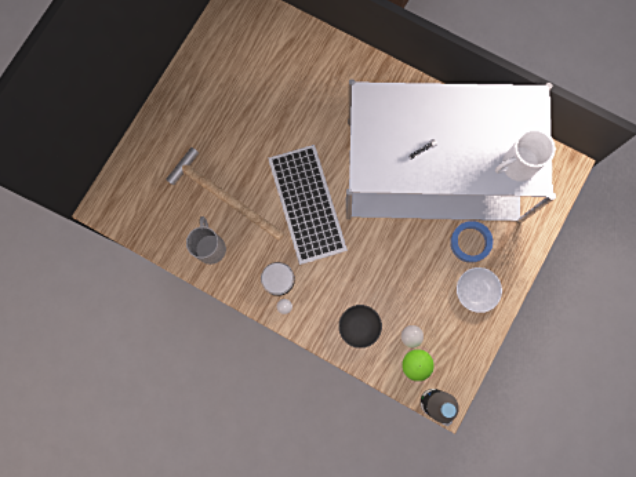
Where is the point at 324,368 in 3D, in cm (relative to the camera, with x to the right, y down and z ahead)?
(2.7, 51.1, 219.6)

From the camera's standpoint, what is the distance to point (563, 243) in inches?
88.76

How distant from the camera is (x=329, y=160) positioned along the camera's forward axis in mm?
1531

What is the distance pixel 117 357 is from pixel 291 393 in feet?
2.304

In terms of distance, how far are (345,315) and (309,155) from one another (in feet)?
1.430

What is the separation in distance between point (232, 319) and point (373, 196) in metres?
0.996

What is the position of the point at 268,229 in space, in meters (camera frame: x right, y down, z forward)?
(-0.128, -0.023, 1.475)

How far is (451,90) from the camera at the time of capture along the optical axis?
4.276 ft

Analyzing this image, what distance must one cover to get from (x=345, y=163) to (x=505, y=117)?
1.419 feet

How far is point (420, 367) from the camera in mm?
1340

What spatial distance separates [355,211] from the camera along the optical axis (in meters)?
1.491

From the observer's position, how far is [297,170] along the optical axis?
1.515m

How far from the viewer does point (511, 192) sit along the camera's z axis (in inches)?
49.18

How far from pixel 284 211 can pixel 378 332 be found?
398 millimetres

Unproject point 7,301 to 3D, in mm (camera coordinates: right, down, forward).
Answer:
(-1246, 254, 2307)

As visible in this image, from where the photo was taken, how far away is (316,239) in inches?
57.93

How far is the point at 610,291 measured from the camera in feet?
7.241

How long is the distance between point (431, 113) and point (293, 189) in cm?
41.3
